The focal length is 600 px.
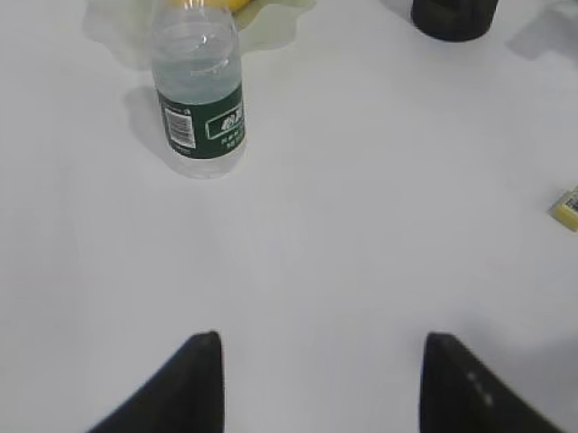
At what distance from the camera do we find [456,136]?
0.48 m

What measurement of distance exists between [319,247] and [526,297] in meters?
0.14

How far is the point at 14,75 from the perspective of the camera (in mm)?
526

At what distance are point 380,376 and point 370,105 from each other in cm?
23.9

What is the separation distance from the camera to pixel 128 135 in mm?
484

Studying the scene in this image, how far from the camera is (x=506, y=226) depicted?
430 mm

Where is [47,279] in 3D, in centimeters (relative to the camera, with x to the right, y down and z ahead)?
(-15.8, 4.1, 40.2)

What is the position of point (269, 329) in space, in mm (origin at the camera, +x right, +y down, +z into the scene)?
(-12, 71, 379)

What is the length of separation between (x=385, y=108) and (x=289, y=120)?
0.08m

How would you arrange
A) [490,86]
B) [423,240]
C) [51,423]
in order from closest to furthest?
[51,423] < [423,240] < [490,86]

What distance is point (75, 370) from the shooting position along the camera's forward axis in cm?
36.4

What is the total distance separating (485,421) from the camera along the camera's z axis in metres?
0.08

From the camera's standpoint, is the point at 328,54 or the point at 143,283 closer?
the point at 143,283

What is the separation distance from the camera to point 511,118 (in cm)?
49.8

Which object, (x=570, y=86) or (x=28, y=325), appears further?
(x=570, y=86)

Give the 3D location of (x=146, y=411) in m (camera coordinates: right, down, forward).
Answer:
(-0.020, 0.028, 0.088)

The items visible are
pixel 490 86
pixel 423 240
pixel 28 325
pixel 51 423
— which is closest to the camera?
pixel 51 423

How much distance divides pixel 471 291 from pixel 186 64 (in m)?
0.24

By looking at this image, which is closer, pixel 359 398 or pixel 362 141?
pixel 359 398

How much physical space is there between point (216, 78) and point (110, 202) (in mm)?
125

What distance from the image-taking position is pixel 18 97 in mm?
510

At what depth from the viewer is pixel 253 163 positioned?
46.6 cm

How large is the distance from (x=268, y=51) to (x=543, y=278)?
308 mm
